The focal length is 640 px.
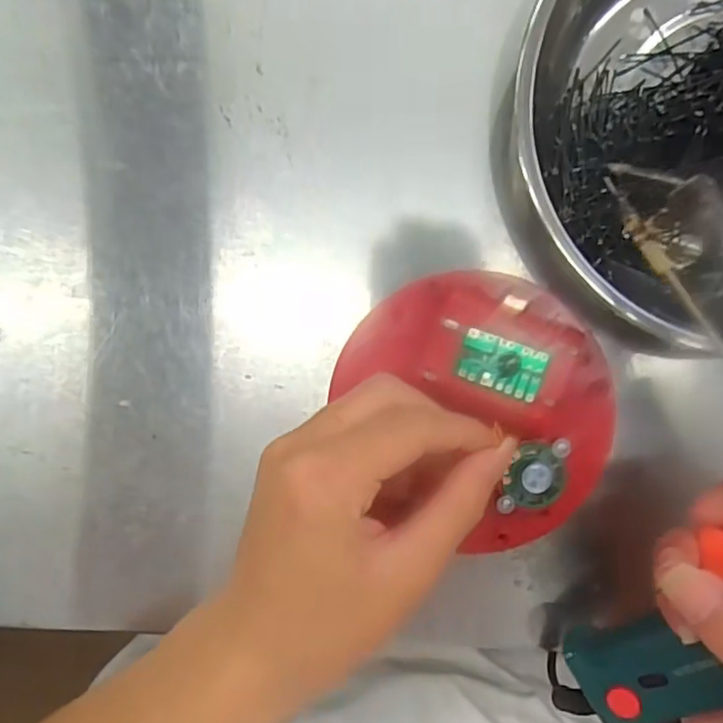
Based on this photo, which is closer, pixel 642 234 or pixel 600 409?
pixel 642 234

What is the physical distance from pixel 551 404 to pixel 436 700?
0.577 feet

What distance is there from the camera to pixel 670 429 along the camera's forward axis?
348 mm

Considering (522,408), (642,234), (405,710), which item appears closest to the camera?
(642,234)

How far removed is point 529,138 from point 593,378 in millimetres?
107

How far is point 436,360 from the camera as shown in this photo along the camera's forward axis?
27.1 cm

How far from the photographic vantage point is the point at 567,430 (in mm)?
289

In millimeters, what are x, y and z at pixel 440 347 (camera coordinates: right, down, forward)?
(34, -6, 272)

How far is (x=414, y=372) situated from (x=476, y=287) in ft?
0.161

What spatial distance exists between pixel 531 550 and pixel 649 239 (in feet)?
0.657

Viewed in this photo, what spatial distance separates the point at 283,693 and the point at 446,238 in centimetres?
37.2

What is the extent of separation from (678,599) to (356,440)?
117 millimetres

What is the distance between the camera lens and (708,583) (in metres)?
0.208

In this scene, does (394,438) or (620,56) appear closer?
(394,438)

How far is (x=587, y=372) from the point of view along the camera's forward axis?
287 mm

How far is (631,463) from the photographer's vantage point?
354mm

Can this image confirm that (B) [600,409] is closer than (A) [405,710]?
Yes

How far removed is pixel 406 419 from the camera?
9.19 inches

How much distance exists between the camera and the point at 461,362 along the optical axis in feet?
0.885

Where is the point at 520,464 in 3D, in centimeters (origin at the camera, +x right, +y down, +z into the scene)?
(7.0, 4.5, 28.3)

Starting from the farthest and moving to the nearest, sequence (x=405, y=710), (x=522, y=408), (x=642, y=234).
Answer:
(x=405, y=710) → (x=522, y=408) → (x=642, y=234)

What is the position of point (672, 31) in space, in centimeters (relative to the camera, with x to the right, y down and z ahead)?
(13.2, -14.0, 27.5)

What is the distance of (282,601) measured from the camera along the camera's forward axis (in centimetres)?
22.0
